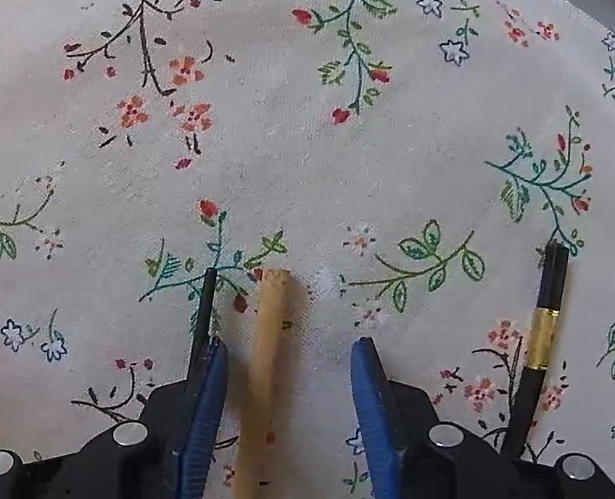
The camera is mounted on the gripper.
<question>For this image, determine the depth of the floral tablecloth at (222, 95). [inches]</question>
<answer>Around 4.9in</answer>
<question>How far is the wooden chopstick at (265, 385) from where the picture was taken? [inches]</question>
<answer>Around 4.8in</answer>
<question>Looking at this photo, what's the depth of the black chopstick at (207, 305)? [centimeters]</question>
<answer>Around 12.3cm</answer>
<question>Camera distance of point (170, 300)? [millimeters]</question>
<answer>Around 122mm</answer>
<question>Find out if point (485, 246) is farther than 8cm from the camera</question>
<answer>Yes</answer>
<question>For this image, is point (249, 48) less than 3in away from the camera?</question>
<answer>No</answer>
